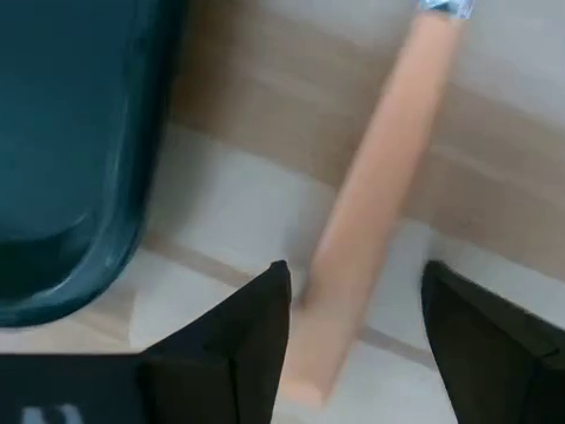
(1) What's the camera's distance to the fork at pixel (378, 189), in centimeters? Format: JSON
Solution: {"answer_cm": 9.6}
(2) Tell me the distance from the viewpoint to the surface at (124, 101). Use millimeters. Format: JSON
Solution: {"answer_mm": 96}
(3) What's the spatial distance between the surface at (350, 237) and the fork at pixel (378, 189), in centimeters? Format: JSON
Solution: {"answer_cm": 1.6}
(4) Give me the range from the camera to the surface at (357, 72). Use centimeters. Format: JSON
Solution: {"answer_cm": 9.5}
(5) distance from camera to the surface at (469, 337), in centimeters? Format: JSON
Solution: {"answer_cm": 7.3}
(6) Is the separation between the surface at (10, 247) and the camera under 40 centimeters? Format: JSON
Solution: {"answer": true}
